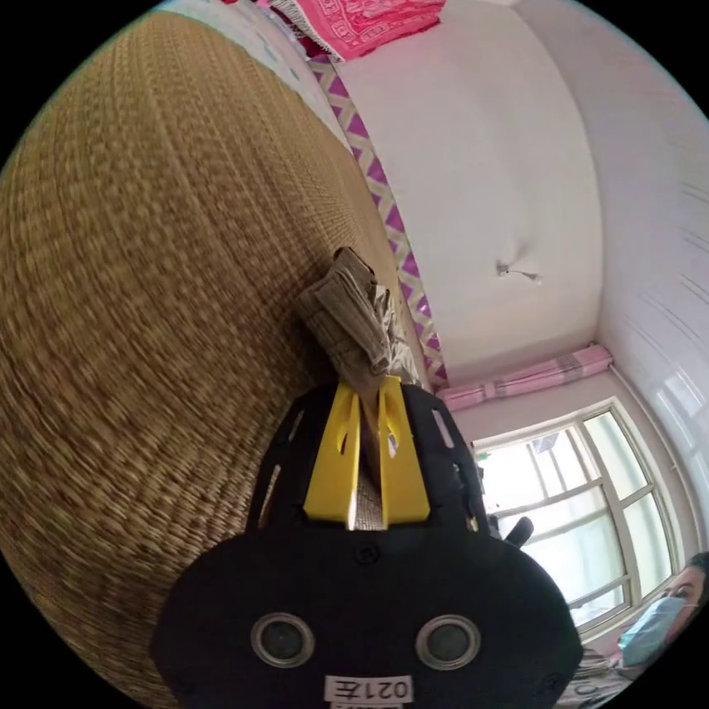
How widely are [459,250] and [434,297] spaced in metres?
0.68

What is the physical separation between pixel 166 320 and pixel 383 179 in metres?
2.70

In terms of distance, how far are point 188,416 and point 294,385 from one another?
0.15m

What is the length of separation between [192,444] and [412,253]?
2863 millimetres

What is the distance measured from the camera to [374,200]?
7.307 feet

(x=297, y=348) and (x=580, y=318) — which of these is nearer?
(x=297, y=348)

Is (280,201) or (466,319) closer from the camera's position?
(280,201)

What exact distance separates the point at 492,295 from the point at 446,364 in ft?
4.29

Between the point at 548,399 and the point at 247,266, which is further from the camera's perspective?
the point at 548,399

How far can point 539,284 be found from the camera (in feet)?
8.11

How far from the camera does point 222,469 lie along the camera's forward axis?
16.6 cm

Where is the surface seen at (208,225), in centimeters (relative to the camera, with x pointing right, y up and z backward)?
(-15.2, 13.5, -19.8)

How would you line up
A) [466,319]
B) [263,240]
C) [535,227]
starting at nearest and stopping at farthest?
[263,240], [535,227], [466,319]

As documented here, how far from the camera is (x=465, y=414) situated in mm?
3227

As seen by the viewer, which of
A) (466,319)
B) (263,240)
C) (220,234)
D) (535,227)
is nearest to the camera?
(220,234)

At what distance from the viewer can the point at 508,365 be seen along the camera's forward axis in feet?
10.90

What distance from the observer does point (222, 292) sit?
0.22m

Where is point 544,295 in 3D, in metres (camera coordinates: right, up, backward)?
(2.609, 0.891, -2.535)

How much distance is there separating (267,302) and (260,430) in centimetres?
15.7

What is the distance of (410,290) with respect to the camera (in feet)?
9.32

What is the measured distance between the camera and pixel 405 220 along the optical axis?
236.3 cm

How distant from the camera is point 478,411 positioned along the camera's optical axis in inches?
124.59

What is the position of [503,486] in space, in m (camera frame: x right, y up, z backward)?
(1.954, -1.722, -2.378)
